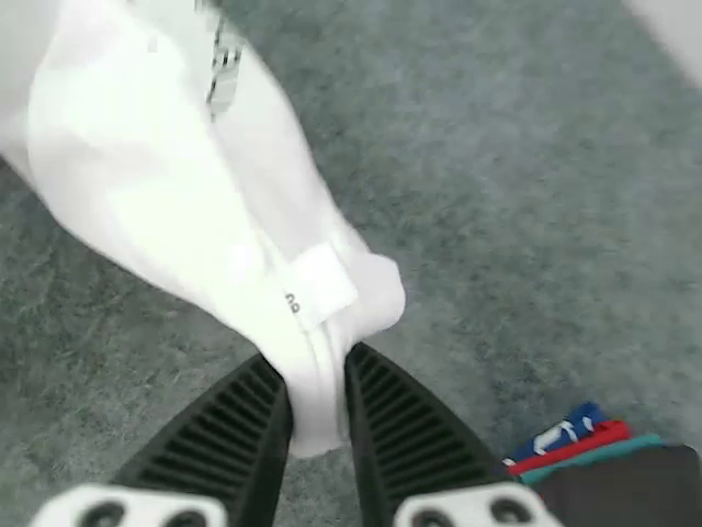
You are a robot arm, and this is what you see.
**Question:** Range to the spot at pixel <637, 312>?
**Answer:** approximately 14.0 inches

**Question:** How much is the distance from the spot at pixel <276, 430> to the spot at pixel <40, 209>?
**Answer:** approximately 9.8 inches

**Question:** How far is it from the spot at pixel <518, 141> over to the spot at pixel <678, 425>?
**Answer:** approximately 9.3 inches

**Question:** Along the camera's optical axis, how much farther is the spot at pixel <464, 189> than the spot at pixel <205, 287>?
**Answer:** approximately 8.0 inches

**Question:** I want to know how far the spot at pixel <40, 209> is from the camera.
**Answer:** approximately 11.2 inches

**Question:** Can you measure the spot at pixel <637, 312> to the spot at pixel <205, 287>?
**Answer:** approximately 13.1 inches

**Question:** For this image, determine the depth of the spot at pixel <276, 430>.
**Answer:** approximately 4.1 inches

